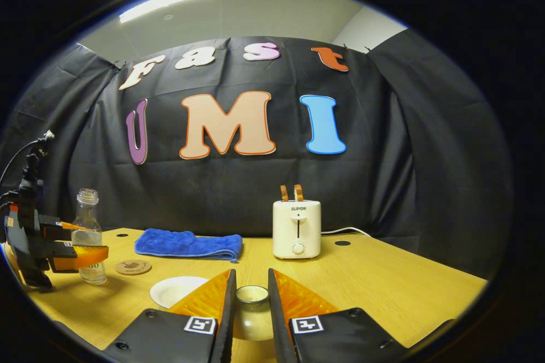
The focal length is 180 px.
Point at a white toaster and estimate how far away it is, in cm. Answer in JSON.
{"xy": [296, 214], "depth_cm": 44.0}
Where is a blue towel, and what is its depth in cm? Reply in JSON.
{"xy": [159, 242], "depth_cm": 48.9}
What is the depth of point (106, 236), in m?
0.54
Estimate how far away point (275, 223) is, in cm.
47.8
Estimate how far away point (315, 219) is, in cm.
43.6
